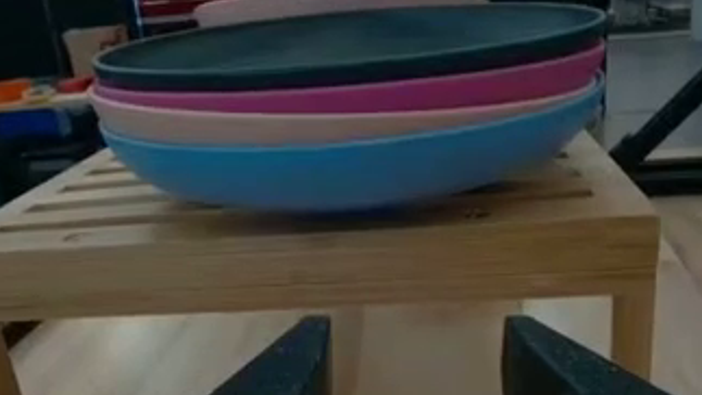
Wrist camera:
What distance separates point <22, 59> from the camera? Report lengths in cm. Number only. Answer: 395.0
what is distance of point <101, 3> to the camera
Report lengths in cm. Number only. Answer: 388.6
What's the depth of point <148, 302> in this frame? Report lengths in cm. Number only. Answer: 24.2
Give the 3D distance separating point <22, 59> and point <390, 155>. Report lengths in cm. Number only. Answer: 423.3
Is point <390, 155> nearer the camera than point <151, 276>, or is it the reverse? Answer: point <390, 155>
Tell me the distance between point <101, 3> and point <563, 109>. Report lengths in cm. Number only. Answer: 406.3
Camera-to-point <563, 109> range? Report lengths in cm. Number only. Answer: 21.8
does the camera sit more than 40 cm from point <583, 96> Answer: No
